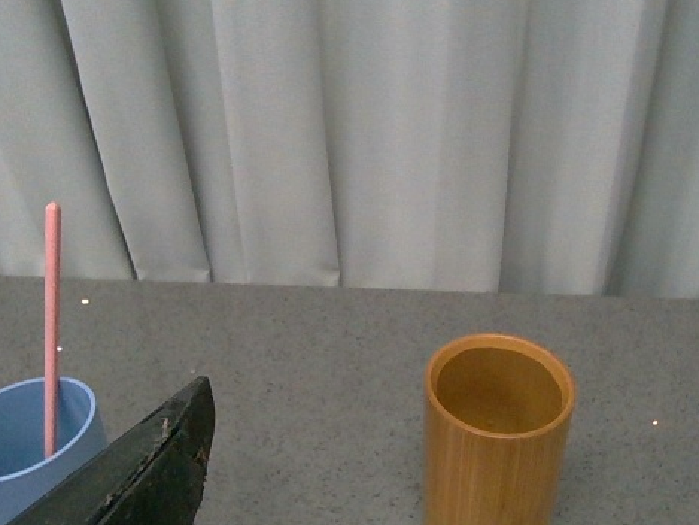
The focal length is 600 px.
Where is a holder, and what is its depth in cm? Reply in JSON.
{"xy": [500, 478], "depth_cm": 31.3}
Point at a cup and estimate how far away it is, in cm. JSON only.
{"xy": [14, 451], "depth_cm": 35.5}
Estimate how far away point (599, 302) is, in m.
0.612
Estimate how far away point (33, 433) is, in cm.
36.1
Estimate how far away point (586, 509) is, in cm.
40.1
